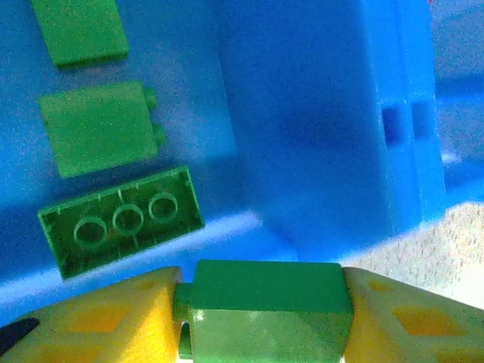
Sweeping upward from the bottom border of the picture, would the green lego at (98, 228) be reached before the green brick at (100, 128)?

yes

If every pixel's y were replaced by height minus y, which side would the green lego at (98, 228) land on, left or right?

left

